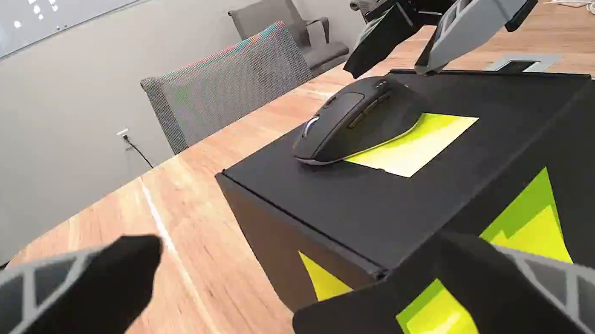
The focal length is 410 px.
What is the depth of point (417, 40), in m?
1.145
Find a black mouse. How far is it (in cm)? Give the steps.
Position in the image: (370, 111)
Endpoints: (294, 145), (414, 92)
Size in pixels = √((414 − 294)² + (145 − 92)²) = 131 px
Physical size ≈ 10.1 cm
Depth = focal length × physical size ÷ size in pixels = 410 × 10.1 ÷ 131 = 31.6 cm
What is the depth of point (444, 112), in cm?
31.0
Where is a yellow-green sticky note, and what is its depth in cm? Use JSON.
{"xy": [434, 132], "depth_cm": 28.6}
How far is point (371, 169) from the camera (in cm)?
27.2
